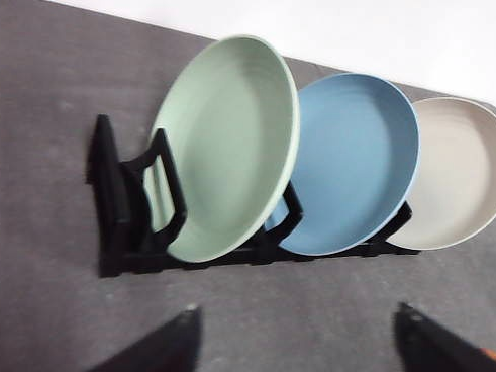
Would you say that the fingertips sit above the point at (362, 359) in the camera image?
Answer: Yes.
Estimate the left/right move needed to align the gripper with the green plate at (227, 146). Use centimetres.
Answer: Probably 6.7 cm left.
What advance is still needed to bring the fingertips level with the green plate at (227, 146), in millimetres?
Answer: About 315 mm, forward only.
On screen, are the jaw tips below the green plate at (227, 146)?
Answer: Yes.
